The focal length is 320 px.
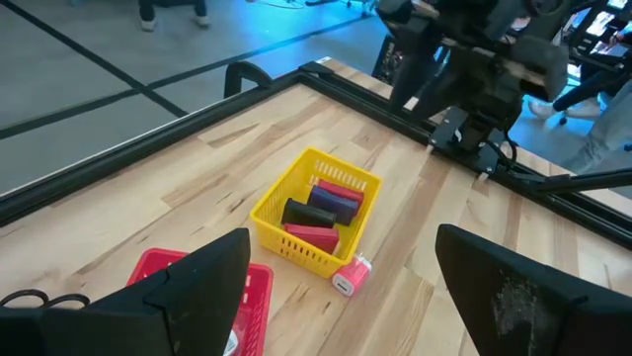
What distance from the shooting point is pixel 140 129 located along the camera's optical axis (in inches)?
74.07

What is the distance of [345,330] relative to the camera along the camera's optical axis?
1.057 feet

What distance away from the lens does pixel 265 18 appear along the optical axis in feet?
12.41

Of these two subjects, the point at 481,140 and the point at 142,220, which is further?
the point at 481,140

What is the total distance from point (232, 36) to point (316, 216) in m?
3.31

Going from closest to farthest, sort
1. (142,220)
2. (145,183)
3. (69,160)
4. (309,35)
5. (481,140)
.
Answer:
1. (142,220)
2. (145,183)
3. (481,140)
4. (69,160)
5. (309,35)

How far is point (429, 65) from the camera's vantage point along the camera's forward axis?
30.8 cm

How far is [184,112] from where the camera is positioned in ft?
6.91

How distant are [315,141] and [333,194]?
0.17m

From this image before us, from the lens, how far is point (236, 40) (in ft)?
10.29

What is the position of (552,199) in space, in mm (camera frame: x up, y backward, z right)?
(-32, -556, 412)

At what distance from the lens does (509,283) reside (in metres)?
0.07

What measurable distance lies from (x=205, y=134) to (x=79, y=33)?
9.627 ft

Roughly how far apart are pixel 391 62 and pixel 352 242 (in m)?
2.31

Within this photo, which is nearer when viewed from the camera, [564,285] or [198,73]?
[564,285]

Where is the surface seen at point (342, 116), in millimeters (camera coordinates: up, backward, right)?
(130, -639, 48)

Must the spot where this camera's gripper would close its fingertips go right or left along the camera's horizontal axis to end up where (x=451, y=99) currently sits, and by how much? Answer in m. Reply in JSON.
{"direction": "right", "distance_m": 0.111}

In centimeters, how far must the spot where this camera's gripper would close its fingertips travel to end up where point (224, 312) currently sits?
4.6

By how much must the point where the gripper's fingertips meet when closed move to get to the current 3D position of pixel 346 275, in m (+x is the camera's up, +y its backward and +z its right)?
(-0.080, -0.228, 0.020)

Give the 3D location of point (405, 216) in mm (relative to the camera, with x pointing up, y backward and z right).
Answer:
(-51, -466, 127)

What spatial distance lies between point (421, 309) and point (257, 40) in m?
3.37

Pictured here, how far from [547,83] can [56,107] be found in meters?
2.38

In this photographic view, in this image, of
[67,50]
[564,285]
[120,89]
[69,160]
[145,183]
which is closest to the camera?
[564,285]

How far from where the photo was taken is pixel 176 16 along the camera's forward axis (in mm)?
3250

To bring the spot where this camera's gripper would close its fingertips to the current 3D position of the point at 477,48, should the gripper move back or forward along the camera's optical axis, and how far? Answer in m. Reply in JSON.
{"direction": "forward", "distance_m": 0.153}

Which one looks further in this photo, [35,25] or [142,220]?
[35,25]

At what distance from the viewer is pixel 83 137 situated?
172.3cm
